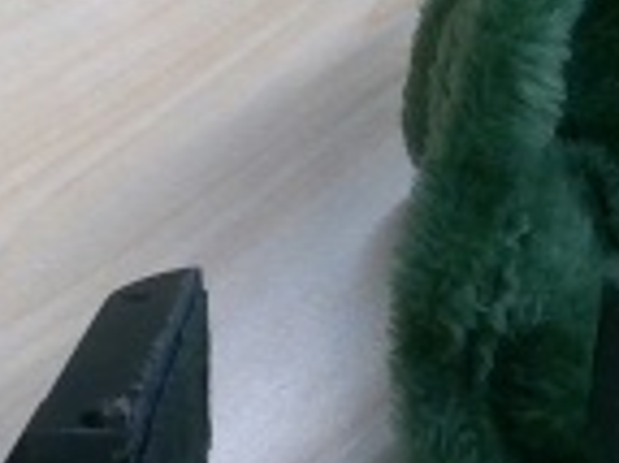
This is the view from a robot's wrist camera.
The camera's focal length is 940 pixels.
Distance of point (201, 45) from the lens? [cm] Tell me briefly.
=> Point (201, 45) has a depth from the camera of 18.3 centimeters.
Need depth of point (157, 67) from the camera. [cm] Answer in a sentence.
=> In this image, the depth of point (157, 67) is roughly 18.0 centimeters.
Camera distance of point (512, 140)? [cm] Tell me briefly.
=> Point (512, 140) has a depth from the camera of 11.1 centimeters.
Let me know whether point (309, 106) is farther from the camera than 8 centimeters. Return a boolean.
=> True
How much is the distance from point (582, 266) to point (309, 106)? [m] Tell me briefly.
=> Point (582, 266) and point (309, 106) sit about 0.069 meters from each other.
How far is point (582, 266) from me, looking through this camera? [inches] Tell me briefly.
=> The distance between the lens and point (582, 266) is 4.8 inches.
